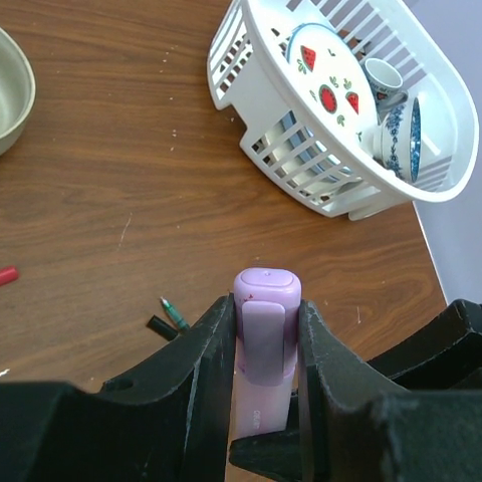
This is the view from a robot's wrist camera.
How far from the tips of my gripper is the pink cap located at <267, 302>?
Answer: about 0.7 inches
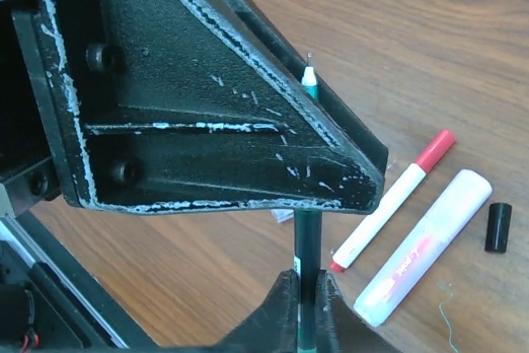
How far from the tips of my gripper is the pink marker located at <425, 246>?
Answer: about 5.0 inches
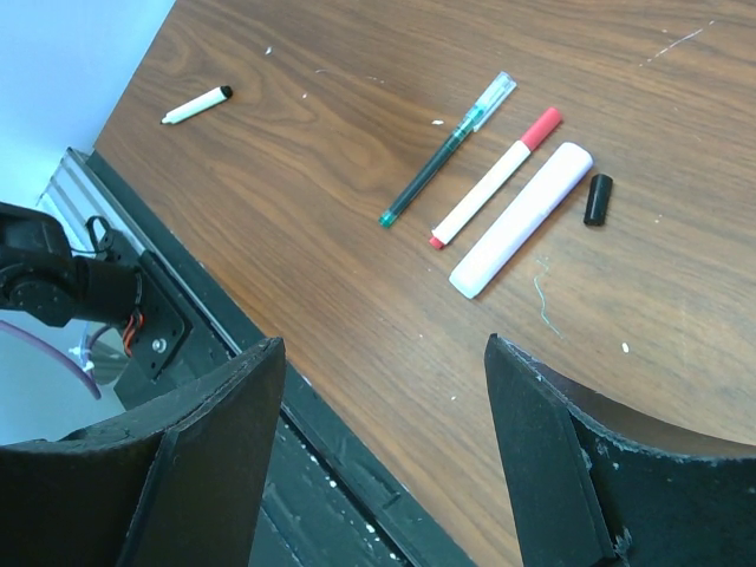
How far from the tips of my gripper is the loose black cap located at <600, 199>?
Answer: about 8.0 inches
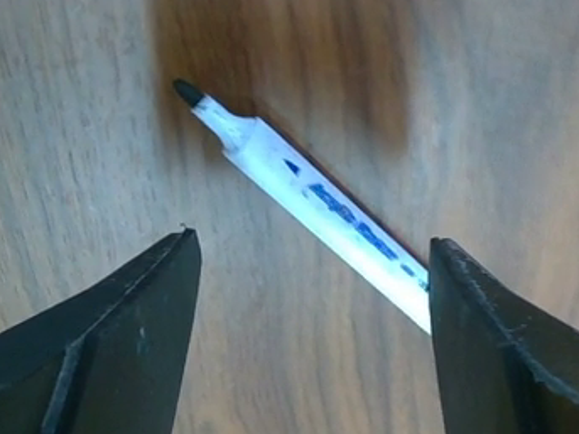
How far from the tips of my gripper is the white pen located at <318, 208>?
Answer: about 0.8 inches
